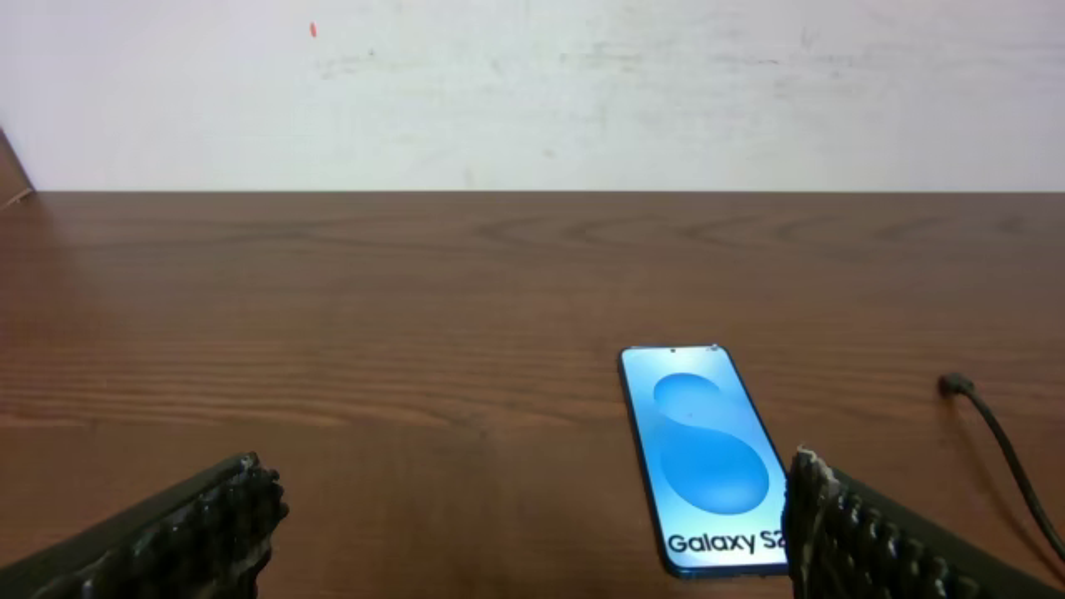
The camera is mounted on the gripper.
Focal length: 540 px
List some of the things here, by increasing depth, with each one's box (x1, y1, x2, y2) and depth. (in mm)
blue smartphone: [619, 344, 787, 577]; 280 mm
black cable: [939, 373, 1065, 561]; 342 mm

